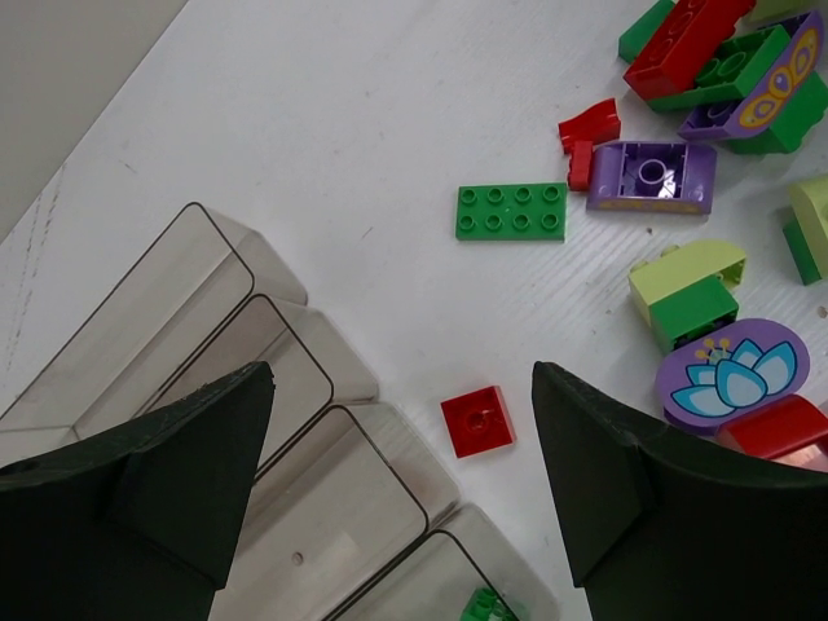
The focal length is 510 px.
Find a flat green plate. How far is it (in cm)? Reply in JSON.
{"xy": [511, 211], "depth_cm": 29.5}
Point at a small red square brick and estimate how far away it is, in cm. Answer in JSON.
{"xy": [478, 422], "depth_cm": 27.4}
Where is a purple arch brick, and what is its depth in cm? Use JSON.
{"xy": [650, 176], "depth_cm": 26.4}
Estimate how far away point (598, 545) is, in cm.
9.6
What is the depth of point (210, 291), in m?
0.37
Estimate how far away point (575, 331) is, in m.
0.28
